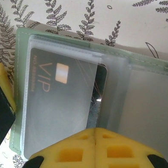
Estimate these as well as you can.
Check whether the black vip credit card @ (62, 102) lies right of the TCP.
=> no
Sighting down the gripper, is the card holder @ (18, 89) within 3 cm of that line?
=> no
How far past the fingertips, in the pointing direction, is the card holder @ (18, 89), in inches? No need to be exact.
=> 2
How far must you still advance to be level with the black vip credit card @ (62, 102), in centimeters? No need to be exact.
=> 2
